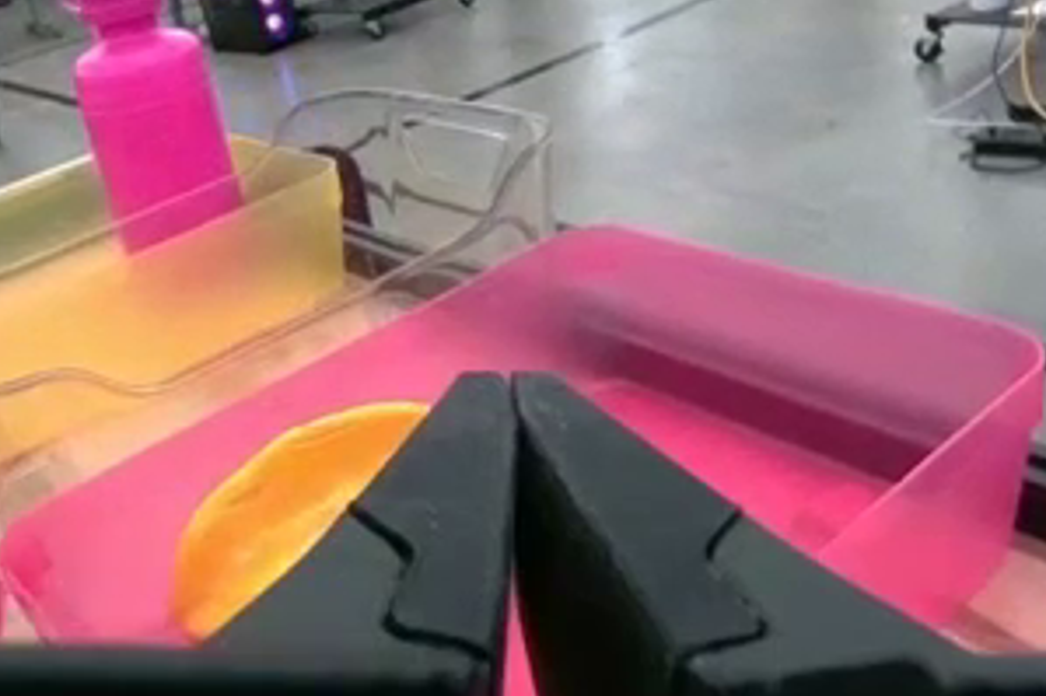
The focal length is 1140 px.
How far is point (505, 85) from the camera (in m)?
4.021
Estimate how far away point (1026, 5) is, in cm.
320.3
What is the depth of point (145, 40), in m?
0.601
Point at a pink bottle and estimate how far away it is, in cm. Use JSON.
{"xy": [145, 75], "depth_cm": 59.3}
